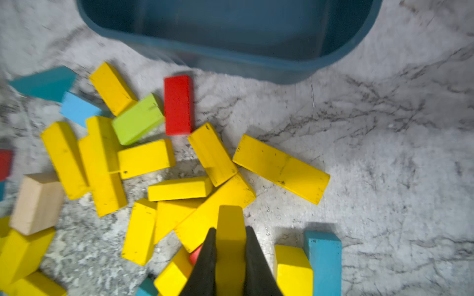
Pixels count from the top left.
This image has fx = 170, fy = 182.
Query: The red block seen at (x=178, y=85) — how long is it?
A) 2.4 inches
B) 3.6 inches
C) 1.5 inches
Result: A)
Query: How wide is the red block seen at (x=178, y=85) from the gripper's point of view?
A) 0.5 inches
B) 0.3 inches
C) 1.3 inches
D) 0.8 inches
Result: C)
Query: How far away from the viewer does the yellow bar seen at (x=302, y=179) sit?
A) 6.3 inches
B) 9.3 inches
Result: A)
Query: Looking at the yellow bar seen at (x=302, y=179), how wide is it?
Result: 1.1 inches
